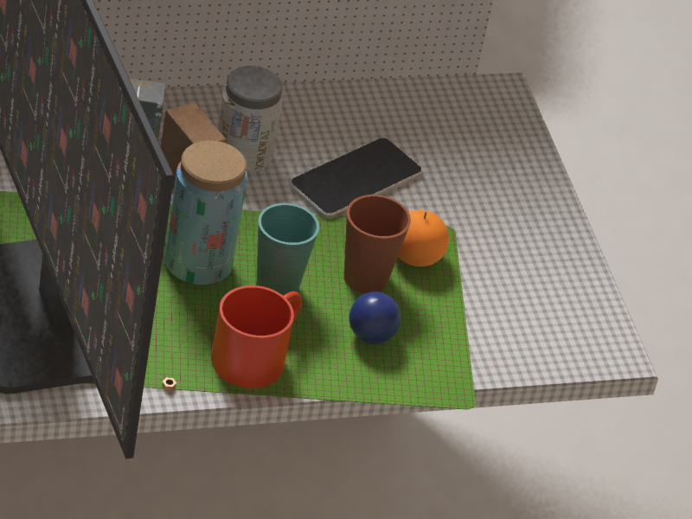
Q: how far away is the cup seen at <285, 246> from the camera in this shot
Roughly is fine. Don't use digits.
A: Three hundred thirteen centimetres.
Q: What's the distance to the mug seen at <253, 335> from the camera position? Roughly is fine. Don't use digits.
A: Three hundred five centimetres.
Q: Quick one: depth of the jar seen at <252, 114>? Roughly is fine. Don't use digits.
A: Three hundred twenty-nine centimetres.
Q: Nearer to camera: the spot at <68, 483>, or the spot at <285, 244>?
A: The spot at <285, 244>.
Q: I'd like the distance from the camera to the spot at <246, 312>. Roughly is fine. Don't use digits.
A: Three hundred thirteen centimetres.
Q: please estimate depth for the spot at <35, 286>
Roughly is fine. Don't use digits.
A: Three hundred fifteen centimetres.
